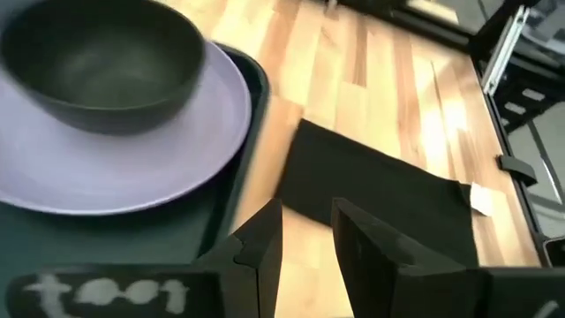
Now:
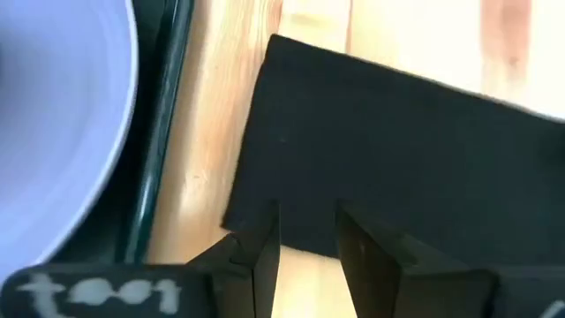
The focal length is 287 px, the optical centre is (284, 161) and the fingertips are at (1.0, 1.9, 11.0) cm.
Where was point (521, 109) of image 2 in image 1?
[425, 170]
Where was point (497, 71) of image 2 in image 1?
[409, 153]
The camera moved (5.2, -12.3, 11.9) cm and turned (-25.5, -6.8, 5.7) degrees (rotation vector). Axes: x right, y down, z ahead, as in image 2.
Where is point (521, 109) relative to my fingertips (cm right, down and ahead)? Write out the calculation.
Same point in image 1: (425, 170)
Lens distortion: small
With the camera's turn undone = (425, 170) rotated by (25.5, 6.8, -5.7) degrees = (482, 11)
Shift in y = 11 - 109 = -98 px
Pixels from centre = 11 - 161 = -150 px
Depth = (focal length · move down - pixels from centre · move ahead) / shift = (287 · (-12.3) - (-150) · 11.9) / (-98) = (-3530.1 - (-1785)) / (-98) = -1745.1 / (-98) = 17.8 cm
Right of the camera ≈ 14.9 cm
Down from the camera ≈ -3.3 cm
Offset = (right, down, depth) - fingertips = (14.9, -3.3, 17.8) - (1.0, 1.9, 11.0) = (13.9, -5.2, 6.8) cm
Between the fingers? no
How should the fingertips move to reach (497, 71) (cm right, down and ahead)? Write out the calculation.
Same point in image 1: (409, 153)
Lens distortion: small
With the camera's turn undone = (409, 153) rotated by (25.5, 6.8, -5.7) degrees = (465, -10)
Shift in y = -10 - 71 = -81 px
Pixels from centre = -10 - 161 = -171 px
Depth = (focal length · move down - pixels from centre · move ahead) / shift = (287 · (-12.3) - (-171) · 11.9) / (-81) = (-3530.1 - (-2034.9)) / (-81) = -1495.2 / (-81) = 18.5 cm
Right of the camera ≈ 13.9 cm
Down from the camera ≈ -5.9 cm
Offset = (right, down, depth) - fingertips = (13.9, -5.9, 18.5) - (1.0, 1.9, 11.0) = (12.9, -7.8, 7.5) cm
Between the fingers? no
